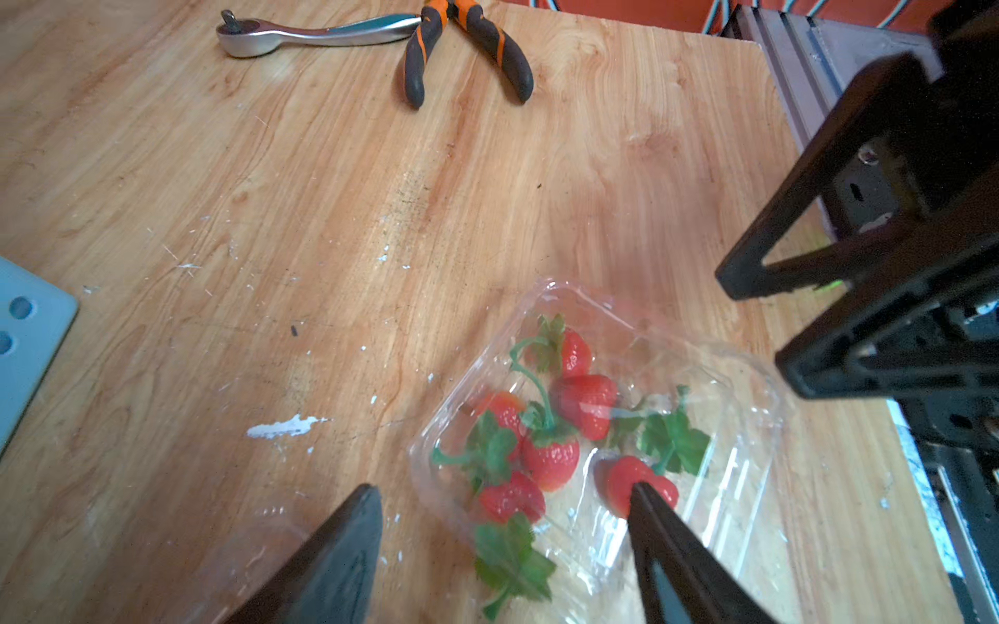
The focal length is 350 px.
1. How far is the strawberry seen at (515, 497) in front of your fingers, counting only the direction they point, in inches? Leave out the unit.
1.4
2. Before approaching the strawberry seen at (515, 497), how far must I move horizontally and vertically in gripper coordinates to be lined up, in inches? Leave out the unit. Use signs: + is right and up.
[+0.2, -1.9]
